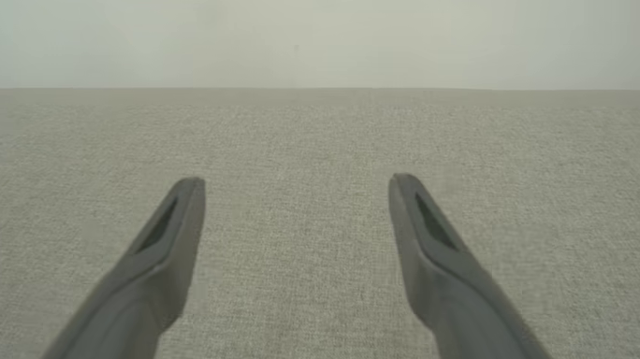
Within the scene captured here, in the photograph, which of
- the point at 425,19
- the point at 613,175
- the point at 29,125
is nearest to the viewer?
the point at 613,175

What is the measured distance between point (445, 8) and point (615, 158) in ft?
1.031

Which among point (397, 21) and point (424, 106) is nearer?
point (424, 106)

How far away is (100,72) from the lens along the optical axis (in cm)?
66.1

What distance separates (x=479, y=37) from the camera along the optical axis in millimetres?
561

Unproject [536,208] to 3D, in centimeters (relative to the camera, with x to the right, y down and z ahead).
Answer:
(12.4, 1.6, 26.1)

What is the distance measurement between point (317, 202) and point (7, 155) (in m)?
0.244

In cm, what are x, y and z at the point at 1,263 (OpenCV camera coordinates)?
(-17.3, 4.6, 24.3)

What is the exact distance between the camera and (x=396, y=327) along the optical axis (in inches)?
7.91

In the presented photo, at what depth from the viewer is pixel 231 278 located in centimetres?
22.7

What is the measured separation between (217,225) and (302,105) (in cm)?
17.9

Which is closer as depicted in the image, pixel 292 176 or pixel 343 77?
pixel 292 176

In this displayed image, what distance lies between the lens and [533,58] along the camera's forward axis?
0.564m

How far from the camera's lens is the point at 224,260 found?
0.237m

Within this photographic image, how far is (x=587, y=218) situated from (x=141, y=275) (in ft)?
0.811

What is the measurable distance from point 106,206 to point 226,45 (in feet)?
1.276

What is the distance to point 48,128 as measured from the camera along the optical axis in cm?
37.7

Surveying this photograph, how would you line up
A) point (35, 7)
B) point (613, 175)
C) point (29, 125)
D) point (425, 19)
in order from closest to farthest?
point (613, 175)
point (29, 125)
point (425, 19)
point (35, 7)

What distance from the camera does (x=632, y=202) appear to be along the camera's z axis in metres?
0.264

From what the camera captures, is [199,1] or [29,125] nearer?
[29,125]

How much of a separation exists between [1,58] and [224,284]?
0.669 metres

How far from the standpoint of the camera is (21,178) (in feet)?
1.012

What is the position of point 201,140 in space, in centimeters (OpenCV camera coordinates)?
(-8.9, -3.0, 34.5)
